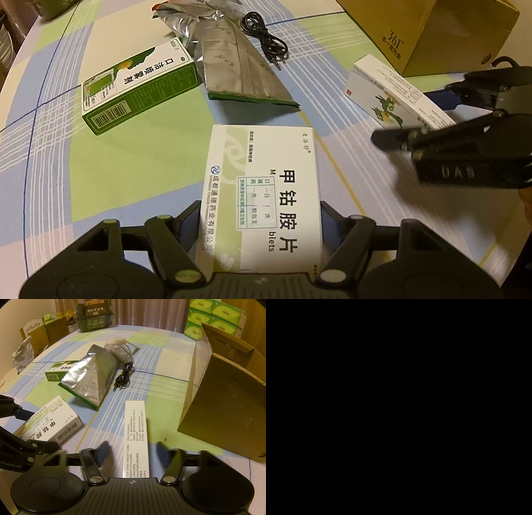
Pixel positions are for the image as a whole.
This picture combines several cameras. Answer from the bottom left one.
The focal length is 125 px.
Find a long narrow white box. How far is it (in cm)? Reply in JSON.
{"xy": [135, 437], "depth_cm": 13.0}
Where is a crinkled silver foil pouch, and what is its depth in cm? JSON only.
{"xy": [93, 379], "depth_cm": 20.8}
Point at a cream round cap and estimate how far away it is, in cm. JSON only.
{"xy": [118, 343], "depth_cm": 25.5}
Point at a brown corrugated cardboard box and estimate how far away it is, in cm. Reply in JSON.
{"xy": [227, 405], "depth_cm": 11.0}
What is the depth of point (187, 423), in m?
0.164
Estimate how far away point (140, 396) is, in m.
0.230
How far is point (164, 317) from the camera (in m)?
1.042
